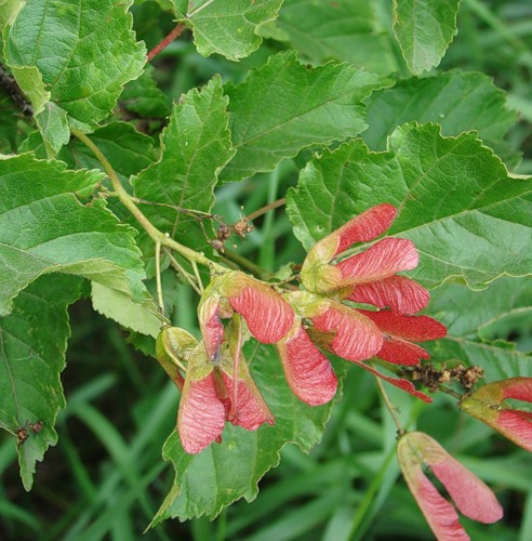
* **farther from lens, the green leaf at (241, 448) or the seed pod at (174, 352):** the green leaf
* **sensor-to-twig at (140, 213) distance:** 32.8 centimeters
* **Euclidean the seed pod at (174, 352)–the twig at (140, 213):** 4.3 centimeters
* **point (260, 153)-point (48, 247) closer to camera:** point (48, 247)
